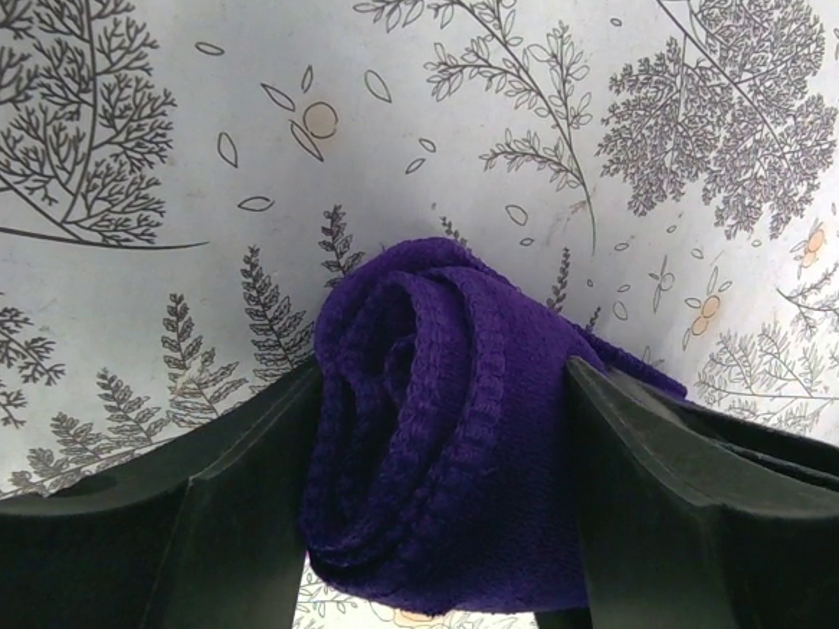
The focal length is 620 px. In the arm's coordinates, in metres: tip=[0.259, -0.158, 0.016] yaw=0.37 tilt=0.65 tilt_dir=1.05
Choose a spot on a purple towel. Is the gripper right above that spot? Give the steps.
Purple towel: pixel (436, 517)
Going straight down, the gripper lands at: (443, 370)
Offset right in the picture ≈ -0.022 m
Offset up in the picture ≈ -0.003 m
Picture right, in the arm's axes = (cos(yaw), sin(yaw)) = (cos(0.37), sin(0.37)) = (0.932, 0.362)
Picture up, in the arm's axes = (-sin(yaw), cos(yaw)) = (-0.362, 0.932)
Move = offset right × picture right + offset up × picture up = -0.022 × (0.932, 0.362) + (-0.003) × (-0.362, 0.932) = (-0.019, -0.011) m
Target = tip + move = (0.259, -0.158) + (-0.019, -0.011) = (0.240, -0.169) m
Length of the move = √((-0.019)² + (-0.011)²) = 0.022 m
Lined up (within 0.02 m)? 0.022 ≥ 0.02, so no
